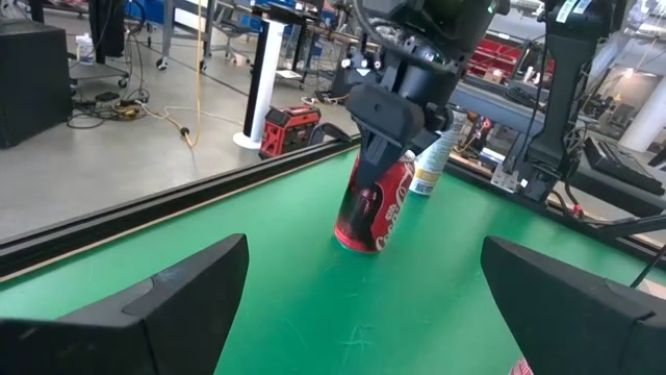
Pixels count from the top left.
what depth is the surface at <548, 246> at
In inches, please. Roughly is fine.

It's roughly 22 inches from the lens.

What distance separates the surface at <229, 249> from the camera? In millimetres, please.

91 millimetres.

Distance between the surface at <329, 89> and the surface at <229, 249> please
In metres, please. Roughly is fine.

About 4.62 metres.

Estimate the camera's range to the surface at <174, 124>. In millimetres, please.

2535 millimetres from the camera.

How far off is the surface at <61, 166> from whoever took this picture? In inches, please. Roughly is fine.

68 inches from the camera.

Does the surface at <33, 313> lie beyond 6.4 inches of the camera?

yes

